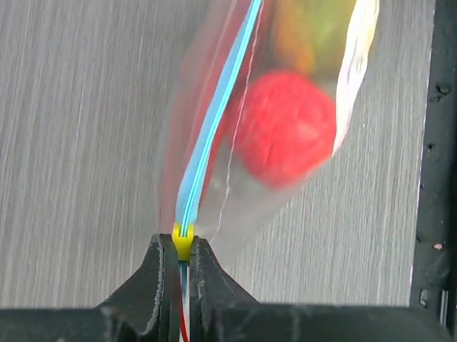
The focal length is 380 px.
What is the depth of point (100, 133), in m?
0.370
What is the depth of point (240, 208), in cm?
35.6
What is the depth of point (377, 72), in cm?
36.6
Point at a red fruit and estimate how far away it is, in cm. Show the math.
Position in the image: (286, 132)
Edge pixels: (239, 159), (325, 94)
Span in the image = √((325 - 239)² + (159 - 94)²) = 108 px
Real span ≈ 5.9 cm
Depth = focal length × real span / span in the image = 380 × 5.9 / 108 = 20.8 cm
